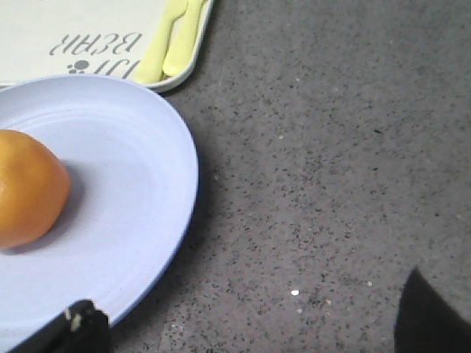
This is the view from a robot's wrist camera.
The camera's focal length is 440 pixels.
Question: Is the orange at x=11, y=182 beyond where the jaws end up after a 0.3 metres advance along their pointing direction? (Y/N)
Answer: N.

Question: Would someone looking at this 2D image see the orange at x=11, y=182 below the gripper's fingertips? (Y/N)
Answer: N.

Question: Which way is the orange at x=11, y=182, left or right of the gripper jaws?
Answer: With respect to the fingers, the orange at x=11, y=182 is located on the left.

